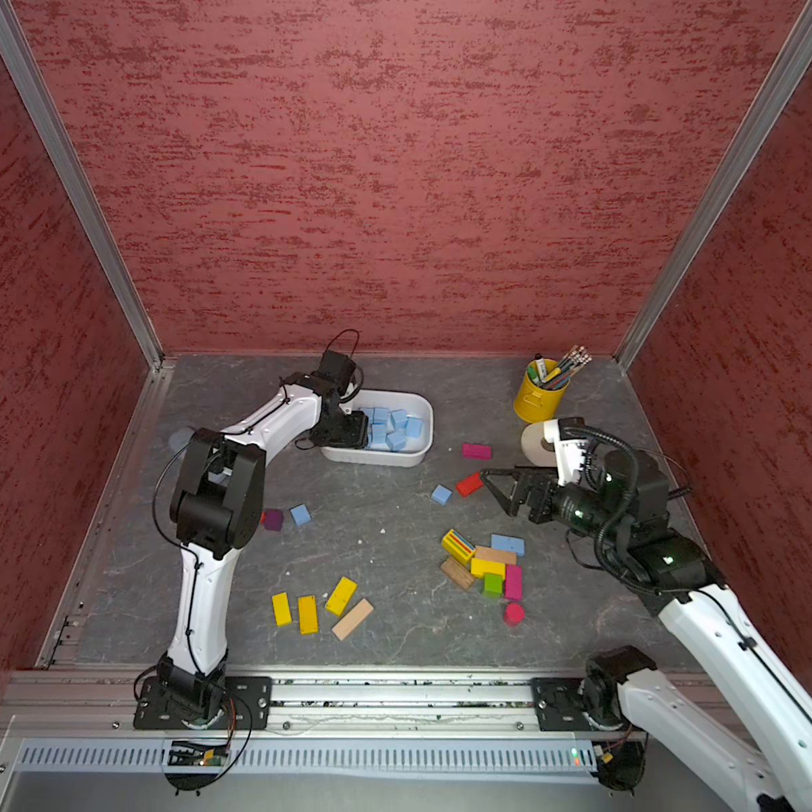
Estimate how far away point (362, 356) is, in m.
1.245
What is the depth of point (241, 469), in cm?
56.1
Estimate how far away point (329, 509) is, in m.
0.978
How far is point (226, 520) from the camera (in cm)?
56.8
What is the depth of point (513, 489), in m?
0.659
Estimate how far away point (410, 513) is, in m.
0.966
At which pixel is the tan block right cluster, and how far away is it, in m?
(494, 556), 0.903 m
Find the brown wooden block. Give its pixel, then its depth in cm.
(453, 568), 88.4 cm
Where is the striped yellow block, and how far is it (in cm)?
(453, 541), 90.2 cm
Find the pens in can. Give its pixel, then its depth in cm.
(550, 375), 102.6 cm
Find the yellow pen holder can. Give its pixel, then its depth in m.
(544, 385), 1.050 m
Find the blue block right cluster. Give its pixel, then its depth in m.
(499, 543), 0.923 m
